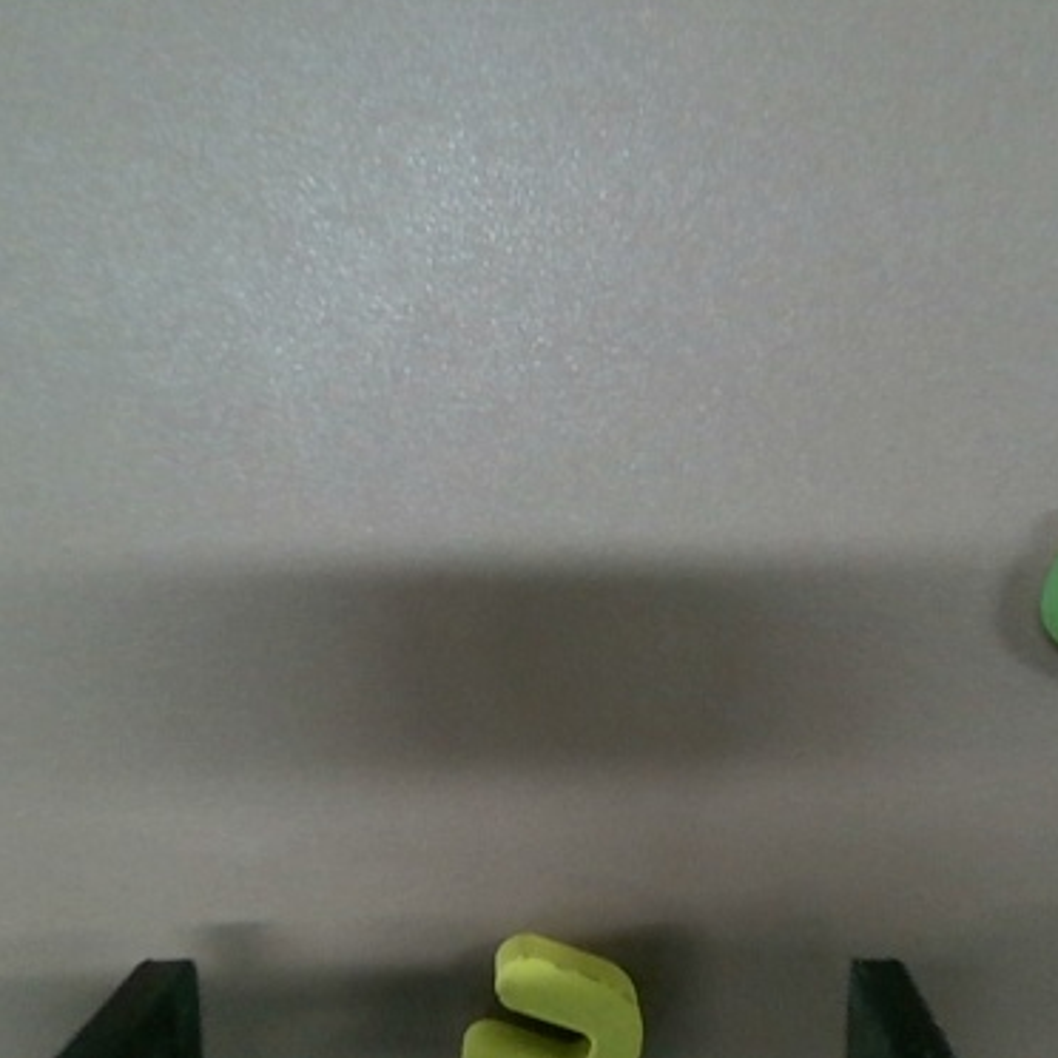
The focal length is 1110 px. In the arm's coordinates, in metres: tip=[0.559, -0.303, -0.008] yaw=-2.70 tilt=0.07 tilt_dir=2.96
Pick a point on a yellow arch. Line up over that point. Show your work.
Yellow arch: pixel (550, 1028)
Where the gripper would land: (525, 983)
Offset right in the image ≈ 0.004 m
Offset up in the image ≈ -0.008 m
Image right, in the arm's axes = (cos(yaw), sin(yaw)) = (cos(-2.70), sin(-2.70)) = (-0.904, -0.427)
Image up, in the arm's axes = (-sin(yaw), cos(yaw)) = (0.427, -0.904)
Move = offset right × image right + offset up × image up = 0.004 × (-0.904, -0.427) + (-0.008) × (0.427, -0.904) = (-0.007, 0.006) m
Goal = tip + move = (0.559, -0.303) + (-0.007, 0.006) = (0.552, -0.297) m
Length of the move = √((-0.007)² + 0.006²) = 0.009 m
Lined up before moving (within 0.02 m)? 0.009 < 0.02, so yes
